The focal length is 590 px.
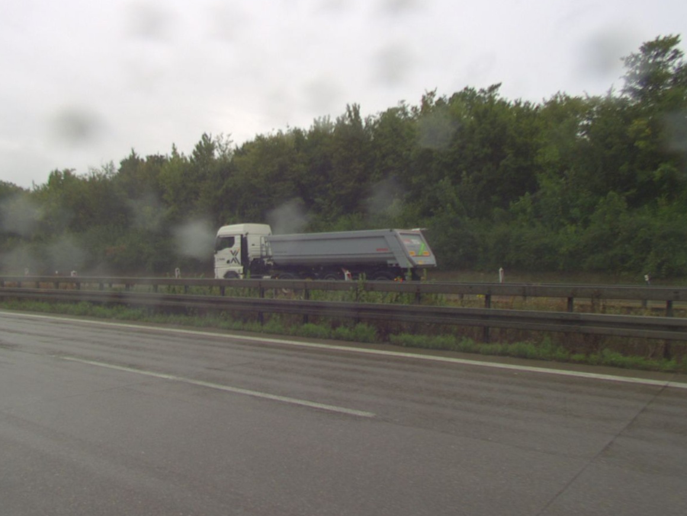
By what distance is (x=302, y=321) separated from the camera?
12.3 m

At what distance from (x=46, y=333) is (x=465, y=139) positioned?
34.1m

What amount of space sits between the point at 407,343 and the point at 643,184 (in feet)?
97.7

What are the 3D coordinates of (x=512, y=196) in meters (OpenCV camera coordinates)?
(10.52, -3.81, 39.60)

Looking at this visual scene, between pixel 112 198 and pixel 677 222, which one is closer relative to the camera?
pixel 677 222

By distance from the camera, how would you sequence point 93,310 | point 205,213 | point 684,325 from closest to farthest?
point 684,325
point 93,310
point 205,213

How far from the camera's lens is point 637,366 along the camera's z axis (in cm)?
905

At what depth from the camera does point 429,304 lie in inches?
440

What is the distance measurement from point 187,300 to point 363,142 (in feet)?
109

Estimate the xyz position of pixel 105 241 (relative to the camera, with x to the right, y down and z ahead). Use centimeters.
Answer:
(-2450, -161, 5788)

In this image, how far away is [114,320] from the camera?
46.0 ft

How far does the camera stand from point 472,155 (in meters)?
39.2

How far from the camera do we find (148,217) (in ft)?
186

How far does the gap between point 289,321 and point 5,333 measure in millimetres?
5937

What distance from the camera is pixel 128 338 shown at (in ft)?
34.8

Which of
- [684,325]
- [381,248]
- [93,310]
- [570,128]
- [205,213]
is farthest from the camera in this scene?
[205,213]

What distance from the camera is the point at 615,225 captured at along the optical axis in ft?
109

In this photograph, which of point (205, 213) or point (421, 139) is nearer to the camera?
point (421, 139)

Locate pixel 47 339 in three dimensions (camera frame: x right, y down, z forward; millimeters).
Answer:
(-5405, 1453, 10167)

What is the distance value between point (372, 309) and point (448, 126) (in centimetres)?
2966

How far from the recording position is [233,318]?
44.3 ft

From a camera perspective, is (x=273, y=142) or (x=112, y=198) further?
(x=112, y=198)

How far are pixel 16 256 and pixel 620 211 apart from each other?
214 ft
